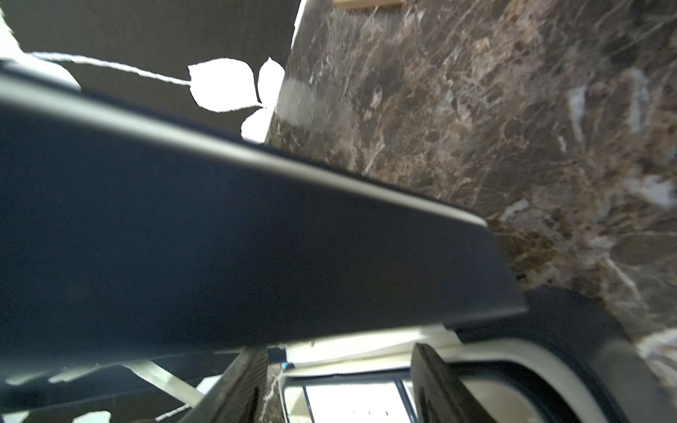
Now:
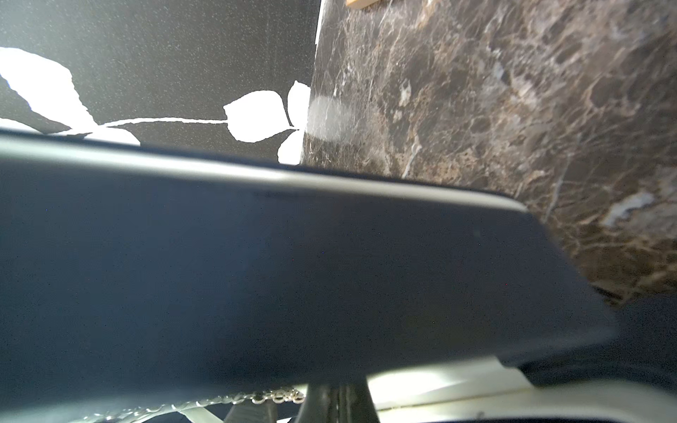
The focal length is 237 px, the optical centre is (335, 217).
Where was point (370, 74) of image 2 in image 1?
[347, 72]
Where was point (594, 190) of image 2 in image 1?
[498, 195]
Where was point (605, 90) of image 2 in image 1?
[512, 128]
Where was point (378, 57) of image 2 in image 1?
[357, 58]
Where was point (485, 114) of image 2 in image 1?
[436, 128]
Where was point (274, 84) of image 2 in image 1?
[247, 55]
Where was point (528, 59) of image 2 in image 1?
[470, 93]
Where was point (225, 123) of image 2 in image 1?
[188, 85]
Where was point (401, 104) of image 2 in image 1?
[372, 105]
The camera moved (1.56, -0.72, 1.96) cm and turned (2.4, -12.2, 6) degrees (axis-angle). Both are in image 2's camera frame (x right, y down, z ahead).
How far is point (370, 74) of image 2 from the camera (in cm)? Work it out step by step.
In image 1: (347, 72)
Lens distortion: small, but non-square pixels can throw off triangulation
Depth ≈ 20.0 cm
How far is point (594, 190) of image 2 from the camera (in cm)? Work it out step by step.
In image 1: (498, 195)
Lens distortion: small
With the camera's turn undone = (498, 195) rotated by (-2.4, 12.2, -6) degrees = (582, 178)
Disparity in x = 582 - 594 = -12 px
Pixels from centre = 582 - 335 = 247 px
Depth = (focal length · move right - pixels from centre · move ahead) / disparity = (237 · 1.56 - 247 · 1.96) / (-12) = (369.72 - 484.12) / (-12) = -114.4 / (-12) = 9.5 cm
